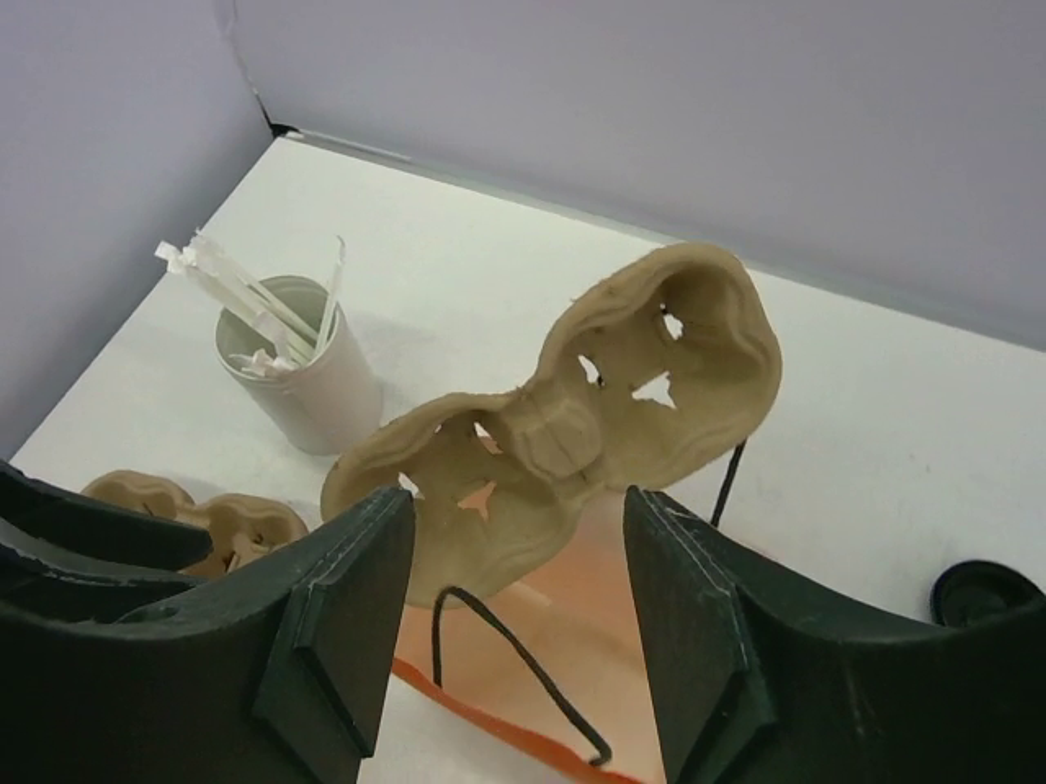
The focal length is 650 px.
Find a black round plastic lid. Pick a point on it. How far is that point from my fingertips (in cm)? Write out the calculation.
Where the fingertips would meet: pixel (506, 470), depth ≈ 14.9 cm
Black round plastic lid: pixel (989, 592), depth ≈ 51.3 cm
Ahead = object depth - fingertip depth = 51.3 - 14.9 = 36.4 cm
Right of the fingertips ≈ 38.2 cm
Down from the fingertips ≈ 14.5 cm
Distance = sqrt(ahead^2 + right^2 + down^2) = sqrt(36.4^2 + 38.2^2 + 14.5^2) = 54.7 cm
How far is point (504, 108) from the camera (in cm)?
70.4
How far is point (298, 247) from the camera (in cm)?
76.2
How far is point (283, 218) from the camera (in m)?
0.786
